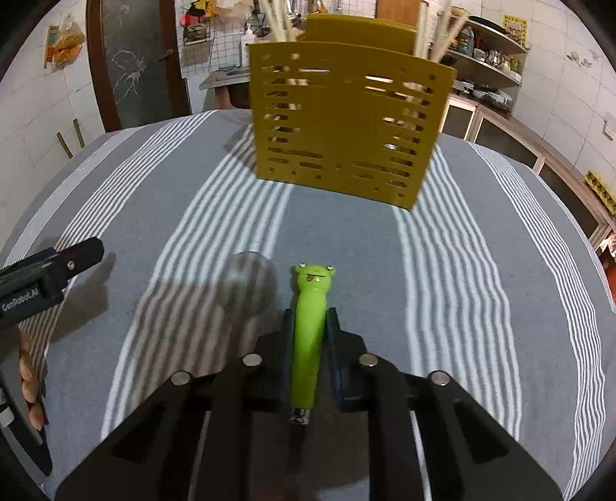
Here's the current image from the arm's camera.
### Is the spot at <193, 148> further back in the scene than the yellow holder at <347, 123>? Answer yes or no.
yes

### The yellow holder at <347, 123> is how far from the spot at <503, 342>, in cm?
around 19 cm

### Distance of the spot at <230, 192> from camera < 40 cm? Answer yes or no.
yes

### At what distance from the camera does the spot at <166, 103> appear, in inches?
around 43 in

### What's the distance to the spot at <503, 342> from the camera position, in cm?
around 11 cm

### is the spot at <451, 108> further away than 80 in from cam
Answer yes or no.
no

